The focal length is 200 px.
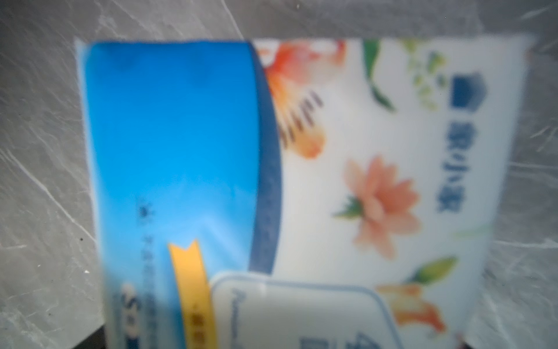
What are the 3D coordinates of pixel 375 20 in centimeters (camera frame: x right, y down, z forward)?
(4.9, -6.7, 9.3)

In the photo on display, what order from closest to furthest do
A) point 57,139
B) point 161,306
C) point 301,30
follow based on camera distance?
point 161,306 < point 301,30 < point 57,139

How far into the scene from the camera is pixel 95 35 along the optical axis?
0.352ft

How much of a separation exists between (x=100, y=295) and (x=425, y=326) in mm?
184

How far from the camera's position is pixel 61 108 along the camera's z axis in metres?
0.116

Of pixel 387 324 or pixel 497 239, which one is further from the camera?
pixel 497 239

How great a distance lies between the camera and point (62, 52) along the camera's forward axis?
0.362 feet

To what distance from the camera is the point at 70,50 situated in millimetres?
110

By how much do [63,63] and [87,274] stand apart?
0.124 metres

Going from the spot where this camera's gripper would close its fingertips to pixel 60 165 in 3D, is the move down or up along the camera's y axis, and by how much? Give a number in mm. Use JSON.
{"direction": "up", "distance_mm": 54}

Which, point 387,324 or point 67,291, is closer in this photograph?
point 387,324

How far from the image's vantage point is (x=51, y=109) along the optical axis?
0.116m

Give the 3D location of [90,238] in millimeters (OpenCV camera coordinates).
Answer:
(-119, 41, 127)

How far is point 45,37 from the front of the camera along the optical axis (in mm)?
110

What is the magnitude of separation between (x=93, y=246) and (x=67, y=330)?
2.74 inches

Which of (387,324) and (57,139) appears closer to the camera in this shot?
(387,324)

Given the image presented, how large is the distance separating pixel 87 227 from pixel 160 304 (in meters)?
0.119

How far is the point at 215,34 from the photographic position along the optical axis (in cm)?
10.1

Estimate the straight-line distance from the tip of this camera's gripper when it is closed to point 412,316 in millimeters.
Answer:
57

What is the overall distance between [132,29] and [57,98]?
61 millimetres

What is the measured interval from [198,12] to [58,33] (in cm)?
8.2

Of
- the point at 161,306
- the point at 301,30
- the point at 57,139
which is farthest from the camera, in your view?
the point at 57,139

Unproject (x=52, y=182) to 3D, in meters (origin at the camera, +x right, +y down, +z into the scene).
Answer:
(-0.141, 0.007, 0.124)

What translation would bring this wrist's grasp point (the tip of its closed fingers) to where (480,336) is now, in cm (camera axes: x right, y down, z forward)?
(11.7, 3.6, 1.6)

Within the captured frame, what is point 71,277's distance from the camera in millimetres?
134

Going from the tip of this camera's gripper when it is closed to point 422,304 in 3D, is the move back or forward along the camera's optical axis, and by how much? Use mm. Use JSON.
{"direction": "back", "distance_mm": 37}

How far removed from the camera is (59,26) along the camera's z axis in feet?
0.355
